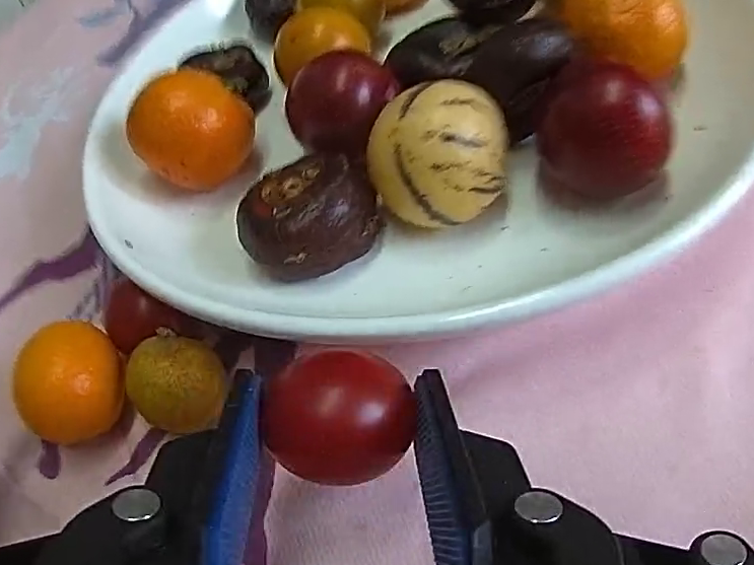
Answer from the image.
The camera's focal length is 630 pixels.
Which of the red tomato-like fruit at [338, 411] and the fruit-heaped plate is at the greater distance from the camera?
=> fruit-heaped plate
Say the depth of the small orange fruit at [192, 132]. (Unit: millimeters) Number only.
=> 199
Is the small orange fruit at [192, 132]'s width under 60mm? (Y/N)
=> Y
